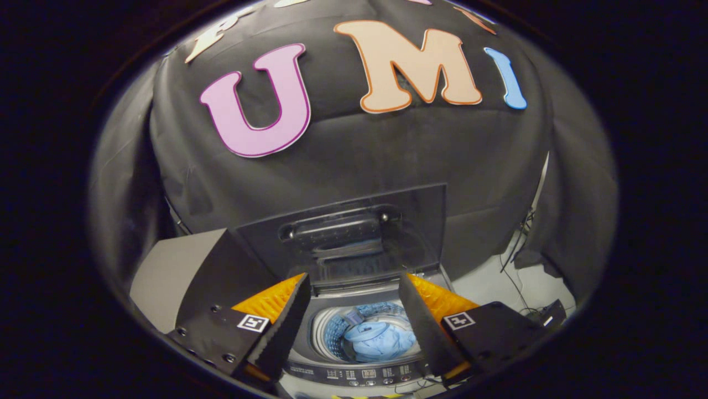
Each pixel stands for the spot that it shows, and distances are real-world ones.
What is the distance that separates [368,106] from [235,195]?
0.434 metres

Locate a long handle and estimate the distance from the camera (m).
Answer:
(340, 227), 0.271 m

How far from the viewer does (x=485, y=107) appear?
0.333 m

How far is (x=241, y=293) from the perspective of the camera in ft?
0.806

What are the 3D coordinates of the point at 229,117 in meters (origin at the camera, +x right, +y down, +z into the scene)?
(-0.315, -0.250, 0.304)

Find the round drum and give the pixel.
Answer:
(326, 332)

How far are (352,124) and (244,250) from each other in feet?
1.232

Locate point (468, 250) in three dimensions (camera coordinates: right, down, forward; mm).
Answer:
(456, 209, 634)

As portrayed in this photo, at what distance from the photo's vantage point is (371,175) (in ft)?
1.414

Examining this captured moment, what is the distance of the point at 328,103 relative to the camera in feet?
1.062

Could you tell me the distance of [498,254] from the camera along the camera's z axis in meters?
0.904

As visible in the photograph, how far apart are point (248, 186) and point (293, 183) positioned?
132 millimetres

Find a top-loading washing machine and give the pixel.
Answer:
(362,374)

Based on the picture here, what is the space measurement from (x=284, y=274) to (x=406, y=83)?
0.552 m

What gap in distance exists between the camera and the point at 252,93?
0.282m

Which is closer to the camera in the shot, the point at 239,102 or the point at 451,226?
the point at 239,102

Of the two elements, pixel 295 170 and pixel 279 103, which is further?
pixel 295 170

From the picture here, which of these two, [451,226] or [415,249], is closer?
[415,249]

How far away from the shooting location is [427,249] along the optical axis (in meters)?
0.337

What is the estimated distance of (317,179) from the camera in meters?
0.428
